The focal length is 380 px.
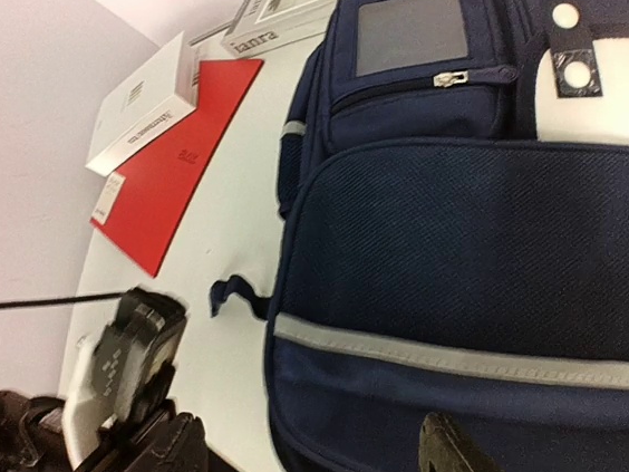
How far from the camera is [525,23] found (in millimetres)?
179

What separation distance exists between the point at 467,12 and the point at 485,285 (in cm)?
18.2

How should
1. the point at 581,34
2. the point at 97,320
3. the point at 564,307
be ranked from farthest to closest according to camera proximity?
1. the point at 97,320
2. the point at 581,34
3. the point at 564,307

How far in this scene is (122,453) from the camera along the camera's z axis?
144mm

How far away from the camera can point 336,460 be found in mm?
138

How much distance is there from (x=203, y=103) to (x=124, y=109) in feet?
0.501

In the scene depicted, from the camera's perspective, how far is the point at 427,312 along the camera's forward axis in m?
0.151

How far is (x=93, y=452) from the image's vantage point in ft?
0.453

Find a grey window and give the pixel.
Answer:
(412,31)

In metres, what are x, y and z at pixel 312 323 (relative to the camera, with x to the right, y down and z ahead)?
(-0.001, 0.038, 0.163)

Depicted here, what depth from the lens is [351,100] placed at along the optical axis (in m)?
0.239

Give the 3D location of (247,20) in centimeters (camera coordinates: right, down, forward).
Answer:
(-9.0, -28.5, 45.0)

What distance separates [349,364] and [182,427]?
0.271 ft

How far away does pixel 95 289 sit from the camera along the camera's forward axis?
1.743 feet

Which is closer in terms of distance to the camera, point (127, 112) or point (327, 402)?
point (327, 402)

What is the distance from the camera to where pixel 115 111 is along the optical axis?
55.3 centimetres

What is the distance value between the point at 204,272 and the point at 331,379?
10.56 inches

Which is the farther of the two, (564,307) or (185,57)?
(185,57)
